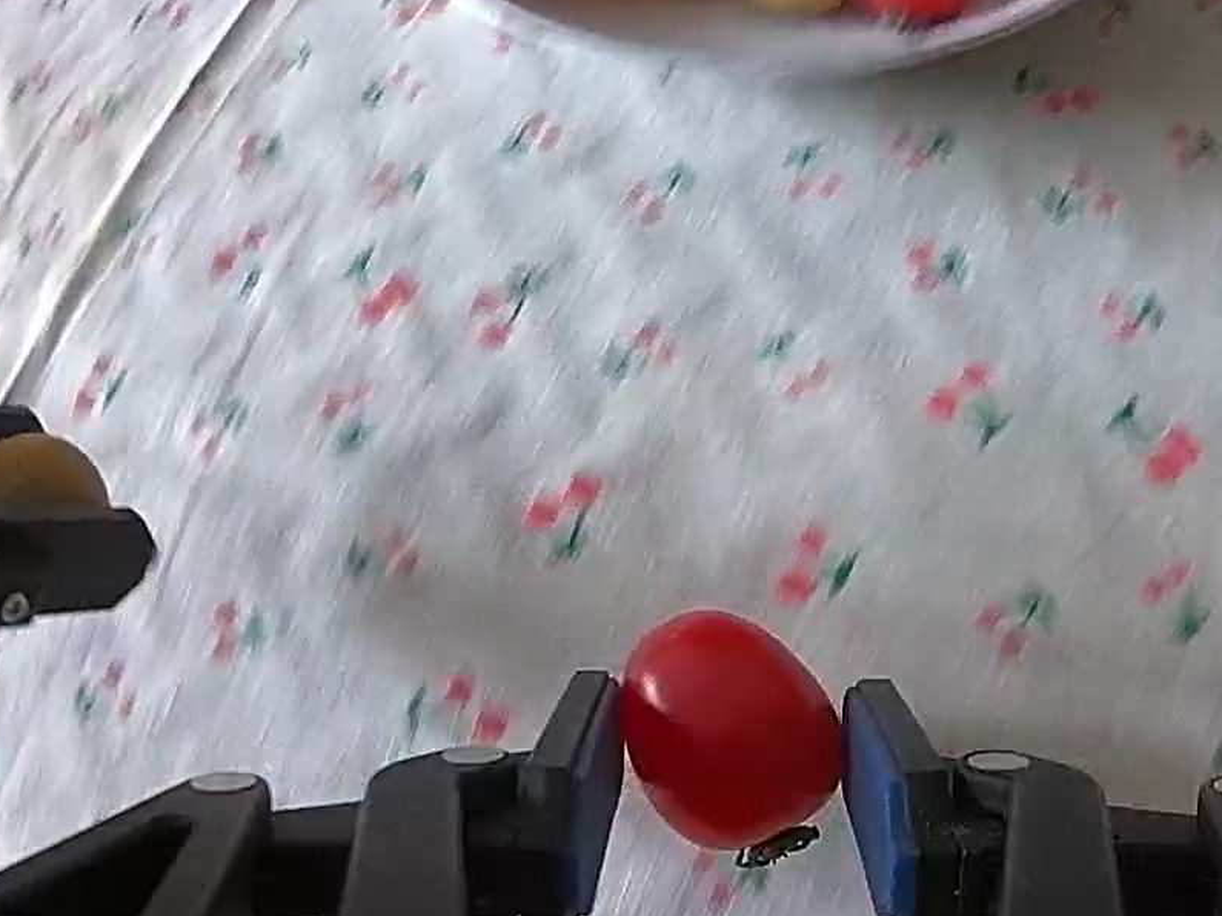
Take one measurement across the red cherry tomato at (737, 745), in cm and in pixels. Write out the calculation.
True size ≈ 3.0 cm
Opposite edges: (674, 618), (780, 831)
Apparent size = √((780 - 674)² + (831 - 618)²) = 238 px
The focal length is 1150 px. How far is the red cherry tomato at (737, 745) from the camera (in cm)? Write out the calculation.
Distance = focal length × true size / apparent size = 1150 × 3.0 / 238 = 14.5 cm
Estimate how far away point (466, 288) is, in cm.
23.2
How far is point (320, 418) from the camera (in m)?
0.22
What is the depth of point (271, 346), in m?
0.23
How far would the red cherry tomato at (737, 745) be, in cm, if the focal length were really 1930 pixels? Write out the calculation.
Distance = focal length × true size / apparent size = 1930 × 3.0 / 238 = 24.3 cm
